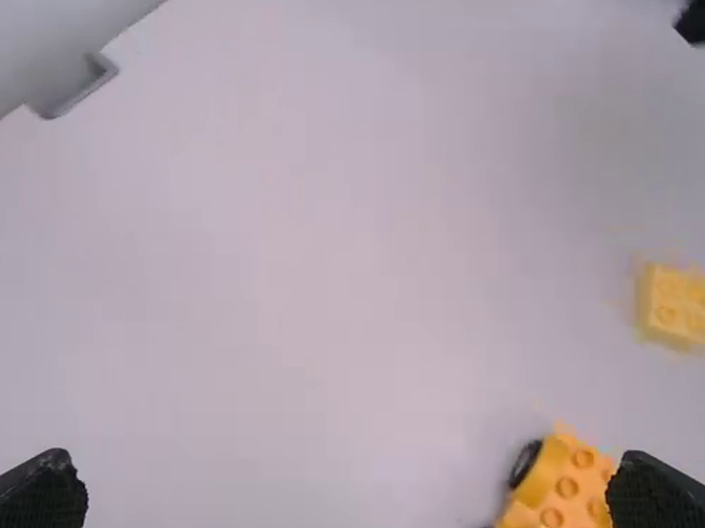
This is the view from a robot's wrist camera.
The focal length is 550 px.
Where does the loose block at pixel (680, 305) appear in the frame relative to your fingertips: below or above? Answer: above
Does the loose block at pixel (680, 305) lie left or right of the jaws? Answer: right
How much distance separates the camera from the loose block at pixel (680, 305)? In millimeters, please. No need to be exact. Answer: 291 mm
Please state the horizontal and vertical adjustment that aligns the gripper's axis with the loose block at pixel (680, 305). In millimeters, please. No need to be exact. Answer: 180 mm right / 67 mm down
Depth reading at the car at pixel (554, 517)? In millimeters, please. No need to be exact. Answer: 247 mm
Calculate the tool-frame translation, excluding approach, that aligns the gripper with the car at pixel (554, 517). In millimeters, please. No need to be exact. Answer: 96 mm right / 131 mm down
